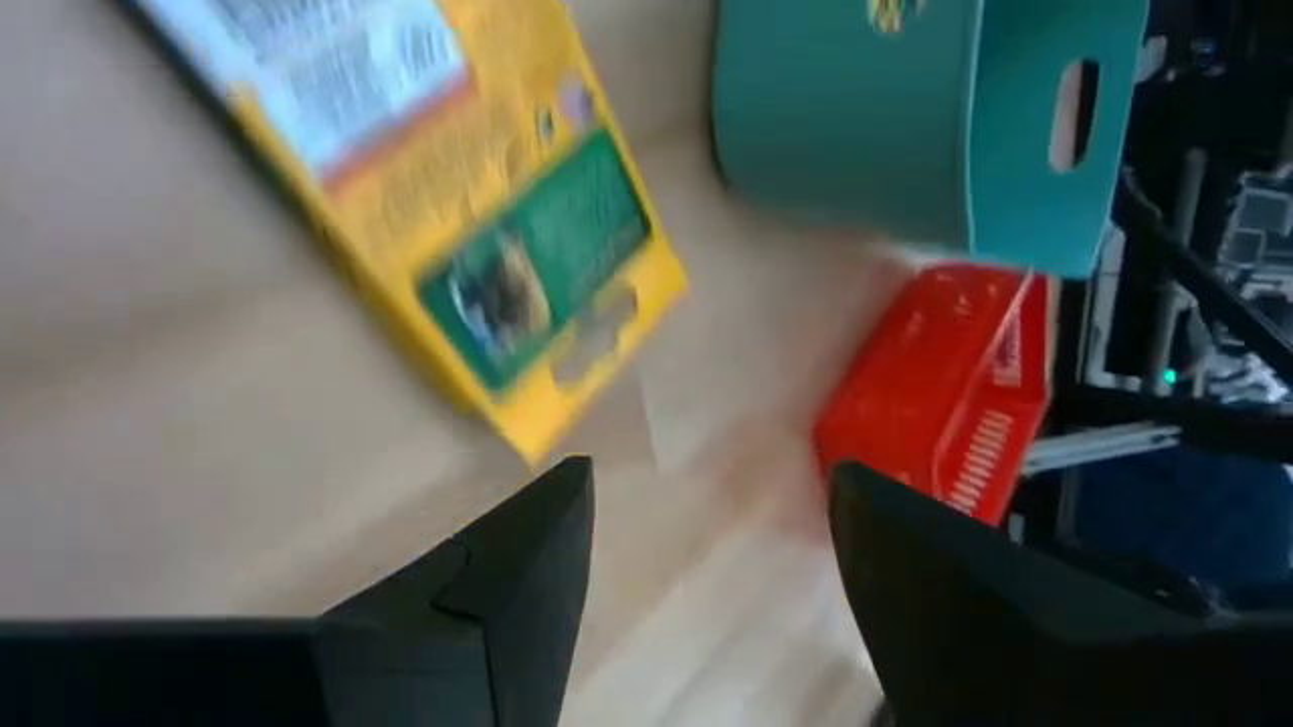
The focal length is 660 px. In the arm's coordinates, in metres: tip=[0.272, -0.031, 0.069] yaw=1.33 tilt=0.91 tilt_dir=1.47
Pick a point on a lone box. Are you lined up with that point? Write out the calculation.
Lone box: pixel (465, 223)
Going straight down, the gripper lands at: (496, 417)
Gap right in the picture ≈ -0.004 m
Gap up in the picture ≈ 0.041 m
Picture right, in the arm's axes = (cos(yaw), sin(yaw)) = (cos(1.33), sin(1.33)) = (0.238, 0.971)
Picture up, in the arm's axes = (-sin(yaw), cos(yaw)) = (-0.971, 0.238)
Move = gap right · picture right + gap up · picture up = -0.004 · (0.238, 0.971) + 0.041 · (-0.971, 0.238) = (-0.041, 0.006) m
Target = tip + move = (0.272, -0.031) + (-0.041, 0.006) = (0.231, -0.025) m
Distance to move = √((-0.041)² + 0.006²) = 0.041 m
Lined up (within 0.02 m)? 0.041 ≥ 0.02, so no
